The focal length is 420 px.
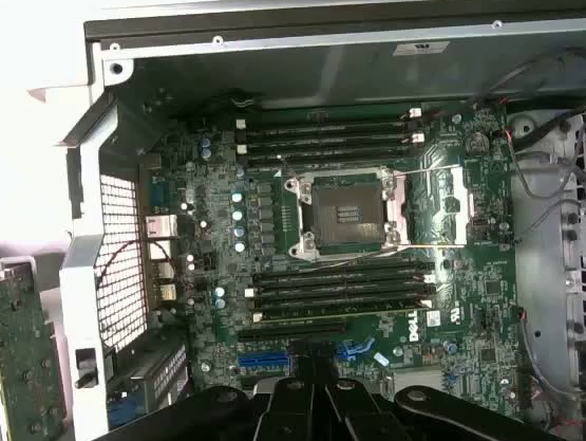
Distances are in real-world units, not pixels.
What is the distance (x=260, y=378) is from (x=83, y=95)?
0.838 ft

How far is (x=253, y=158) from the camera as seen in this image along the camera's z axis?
348 millimetres

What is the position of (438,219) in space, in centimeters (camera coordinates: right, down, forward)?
(12.3, -0.1, 35.0)

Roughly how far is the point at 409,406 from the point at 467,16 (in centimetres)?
19.1

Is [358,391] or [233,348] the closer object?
[358,391]

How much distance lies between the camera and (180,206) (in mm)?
347

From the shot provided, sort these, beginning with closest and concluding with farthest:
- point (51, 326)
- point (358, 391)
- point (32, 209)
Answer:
point (358, 391) < point (51, 326) < point (32, 209)

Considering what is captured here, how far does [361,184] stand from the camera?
13.80 inches

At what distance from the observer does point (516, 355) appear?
35.5cm

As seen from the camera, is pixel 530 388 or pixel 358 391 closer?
pixel 358 391

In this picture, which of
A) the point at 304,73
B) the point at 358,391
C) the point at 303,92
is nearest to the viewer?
the point at 358,391

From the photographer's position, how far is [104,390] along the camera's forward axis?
20.1 cm

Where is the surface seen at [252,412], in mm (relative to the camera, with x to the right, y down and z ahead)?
(-10, 47, 101)

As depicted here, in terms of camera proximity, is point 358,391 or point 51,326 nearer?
point 358,391

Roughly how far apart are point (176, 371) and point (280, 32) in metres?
0.245

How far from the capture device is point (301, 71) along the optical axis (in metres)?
0.273

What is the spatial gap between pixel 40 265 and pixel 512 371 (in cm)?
40.4

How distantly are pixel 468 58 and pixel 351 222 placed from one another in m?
0.150

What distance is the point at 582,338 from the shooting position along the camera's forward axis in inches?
14.28

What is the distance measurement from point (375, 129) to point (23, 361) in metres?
0.329

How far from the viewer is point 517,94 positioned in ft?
1.101

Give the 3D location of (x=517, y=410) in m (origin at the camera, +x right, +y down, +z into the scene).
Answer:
(0.196, 0.166, 0.355)

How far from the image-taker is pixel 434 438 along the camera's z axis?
9.6 centimetres
